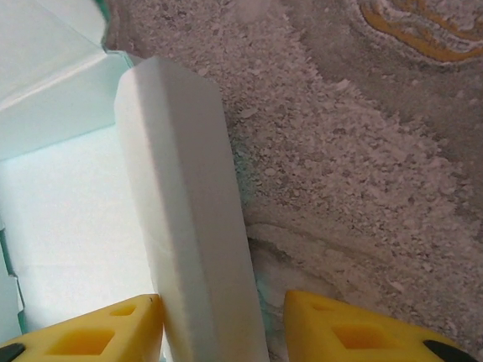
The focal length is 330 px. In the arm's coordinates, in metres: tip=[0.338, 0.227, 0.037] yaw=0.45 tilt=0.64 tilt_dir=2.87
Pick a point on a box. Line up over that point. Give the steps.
Box: pixel (94, 196)
Where the gripper would land: (223, 308)
Error right in the image ≈ -0.067 m
Error up in the image ≈ 0.030 m
Image right, in the arm's axes = (cos(yaw), sin(yaw)) = (cos(0.45), sin(0.45)) = (0.900, 0.435)
Image up, in the arm's axes = (-sin(yaw), cos(yaw)) = (-0.435, 0.900)
Move = error right * image right + error up * image up = -0.067 * (0.900, 0.435) + 0.030 * (-0.435, 0.900) = (-0.073, -0.002) m
New position = tip + move = (0.338, 0.227) + (-0.073, -0.002) = (0.265, 0.225) m
Distance to move = sqrt((-0.073)^2 + (-0.002)^2) = 0.073 m
Lined up before moving (within 0.02 m)? 0.073 >= 0.02, so no
